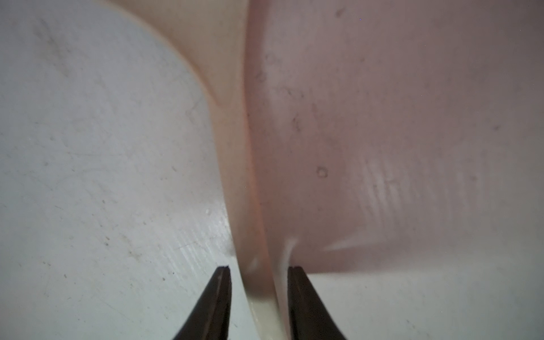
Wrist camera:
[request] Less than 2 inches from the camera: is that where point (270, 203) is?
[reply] No
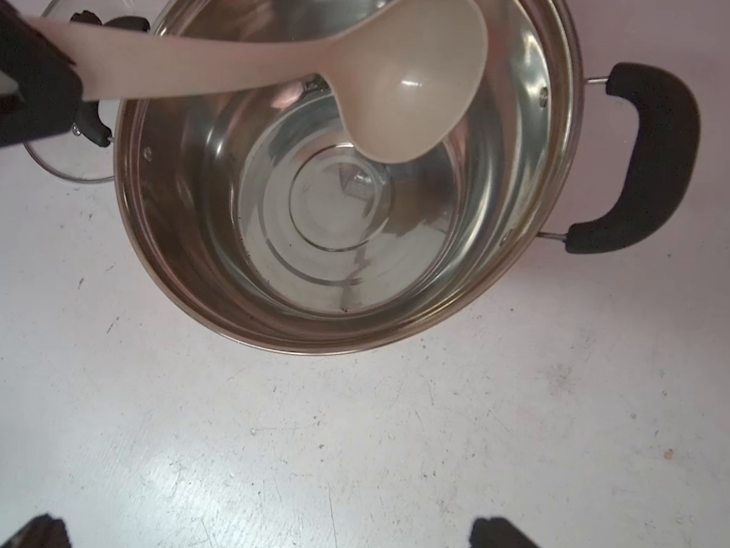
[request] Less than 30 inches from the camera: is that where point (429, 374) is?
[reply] Yes
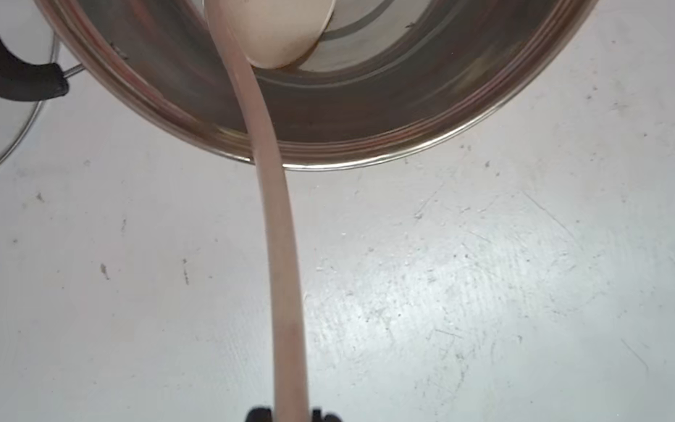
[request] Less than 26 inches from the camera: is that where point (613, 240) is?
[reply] Yes
